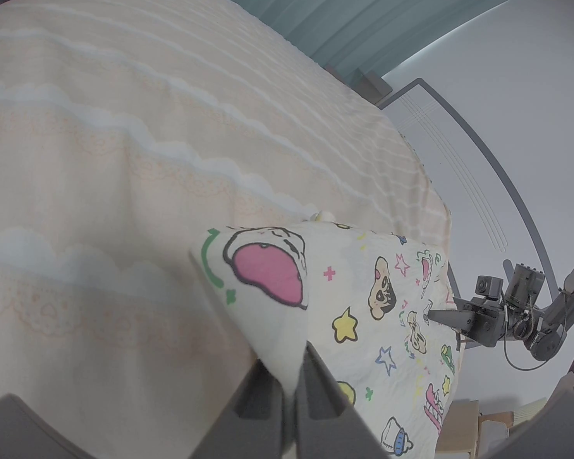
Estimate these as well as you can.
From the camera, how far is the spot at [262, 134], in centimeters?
~17.3 centimeters

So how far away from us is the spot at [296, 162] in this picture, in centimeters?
~19.2 centimeters

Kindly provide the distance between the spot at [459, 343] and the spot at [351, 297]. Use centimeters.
~25.0 centimeters

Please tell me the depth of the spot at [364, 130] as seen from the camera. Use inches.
~23.1 inches

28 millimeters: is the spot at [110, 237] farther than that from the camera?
Yes

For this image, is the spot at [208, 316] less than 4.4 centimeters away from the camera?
No

